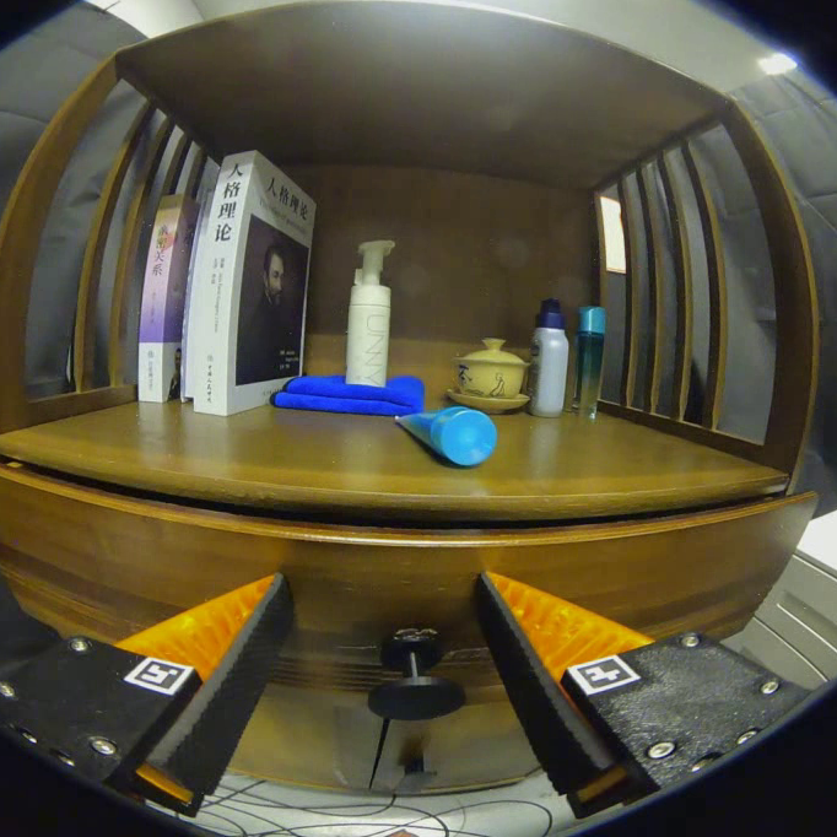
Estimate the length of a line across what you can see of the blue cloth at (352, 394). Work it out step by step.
Actual size ~ 13.5 cm
Opposite edges: (275, 393), (424, 396)
Apparent size = sqrt((424 - 275)**2 + (396 - 393)**2) = 149 px
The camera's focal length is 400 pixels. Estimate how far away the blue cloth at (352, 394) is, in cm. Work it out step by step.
Depth = focal length * actual size / apparent size = 400 * 13.5 / 149 = 36.2 cm
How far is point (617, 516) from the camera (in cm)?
16.6
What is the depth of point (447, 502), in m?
0.163
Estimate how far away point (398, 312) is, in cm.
48.7
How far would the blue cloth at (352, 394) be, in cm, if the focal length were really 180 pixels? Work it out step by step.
Depth = focal length * actual size / apparent size = 180 * 13.5 / 149 = 16.3 cm
